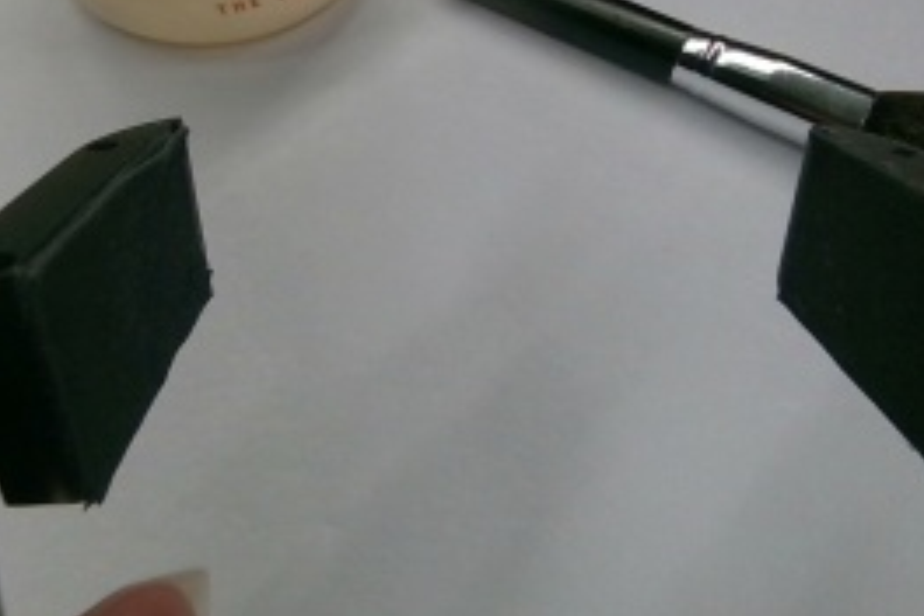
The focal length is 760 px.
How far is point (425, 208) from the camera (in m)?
0.20
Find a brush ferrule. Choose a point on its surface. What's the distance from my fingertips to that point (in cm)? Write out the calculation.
Where the fingertips would meet: pixel (484, 205), depth ≈ 10.8 cm
Brush ferrule: pixel (733, 71), depth ≈ 20.7 cm
Ahead = object depth − fingertip depth = 20.7 − 10.8 = 9.9 cm
Right of the fingertips ≈ 7.2 cm
Down from the fingertips ≈ -4.1 cm
Straight-line distance = √(ahead² + right² + down²) = √(9.9² + 7.2² + (-4.1)²) = 12.9 cm
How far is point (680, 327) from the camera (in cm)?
18.3
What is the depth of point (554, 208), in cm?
20.1
